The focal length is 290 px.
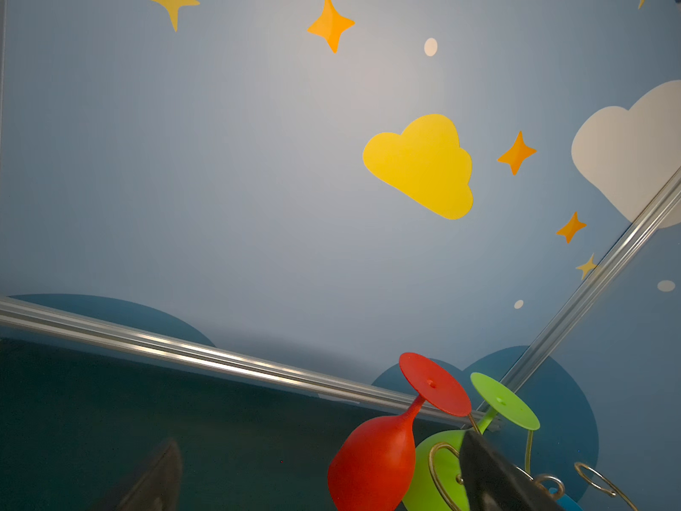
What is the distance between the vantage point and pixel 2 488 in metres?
0.276

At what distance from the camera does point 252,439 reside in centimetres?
49.0

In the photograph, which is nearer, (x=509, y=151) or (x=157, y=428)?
(x=157, y=428)

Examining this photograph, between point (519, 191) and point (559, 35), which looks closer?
point (559, 35)

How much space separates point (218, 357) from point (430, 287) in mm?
465

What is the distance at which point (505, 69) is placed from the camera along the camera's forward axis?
20.26 inches

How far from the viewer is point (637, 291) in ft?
2.353

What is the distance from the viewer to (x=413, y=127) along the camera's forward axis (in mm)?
506

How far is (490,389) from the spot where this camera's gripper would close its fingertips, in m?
0.308

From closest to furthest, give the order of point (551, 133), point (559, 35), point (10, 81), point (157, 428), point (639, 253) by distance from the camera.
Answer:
point (10, 81) → point (157, 428) → point (559, 35) → point (551, 133) → point (639, 253)

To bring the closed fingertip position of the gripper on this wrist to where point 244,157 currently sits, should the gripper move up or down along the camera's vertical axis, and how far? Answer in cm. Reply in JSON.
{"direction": "up", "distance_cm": 19.7}

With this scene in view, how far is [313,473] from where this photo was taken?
49.8cm

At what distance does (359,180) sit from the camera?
512 mm

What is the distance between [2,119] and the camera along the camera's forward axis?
1.132 ft

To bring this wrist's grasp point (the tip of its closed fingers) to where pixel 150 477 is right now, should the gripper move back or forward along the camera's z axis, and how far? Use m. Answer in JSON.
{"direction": "back", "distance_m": 0.021}

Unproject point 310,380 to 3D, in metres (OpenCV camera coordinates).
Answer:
(-0.066, 0.257, 0.603)

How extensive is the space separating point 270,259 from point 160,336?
233 mm

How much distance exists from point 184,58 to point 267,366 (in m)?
0.487

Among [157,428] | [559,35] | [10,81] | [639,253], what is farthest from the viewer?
[639,253]

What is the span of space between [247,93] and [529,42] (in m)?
0.447

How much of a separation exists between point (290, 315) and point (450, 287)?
0.365 meters

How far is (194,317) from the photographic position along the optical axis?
513 millimetres

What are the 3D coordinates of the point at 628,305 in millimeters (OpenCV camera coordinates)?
(668, 111, 720)

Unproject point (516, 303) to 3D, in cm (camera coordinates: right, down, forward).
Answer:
(43.6, 11.8, 74.8)

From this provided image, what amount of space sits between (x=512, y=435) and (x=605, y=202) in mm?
598

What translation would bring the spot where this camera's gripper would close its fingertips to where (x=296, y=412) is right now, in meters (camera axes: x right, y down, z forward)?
(-0.089, 0.264, 0.509)
